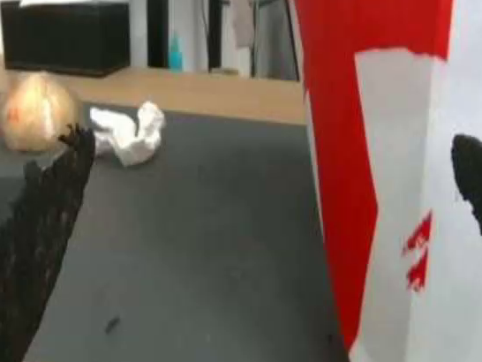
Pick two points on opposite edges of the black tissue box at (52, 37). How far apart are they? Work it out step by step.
Physical size ≈ 24.3 cm
Edges: (1, 37), (128, 38)
Size in the image = √((128 - 1)² + (38 - 37)²) = 127 px
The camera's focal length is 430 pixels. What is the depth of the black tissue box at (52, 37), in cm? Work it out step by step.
Distance = focal length × physical size / size in the image = 430 × 24.3 / 127 = 82.3 cm
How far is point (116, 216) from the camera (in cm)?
35.9
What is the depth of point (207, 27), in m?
1.594
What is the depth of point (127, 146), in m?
0.424
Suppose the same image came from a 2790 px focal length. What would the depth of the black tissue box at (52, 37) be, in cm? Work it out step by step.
Distance = focal length × physical size / size in the image = 2790 × 24.3 / 127 = 533.8 cm
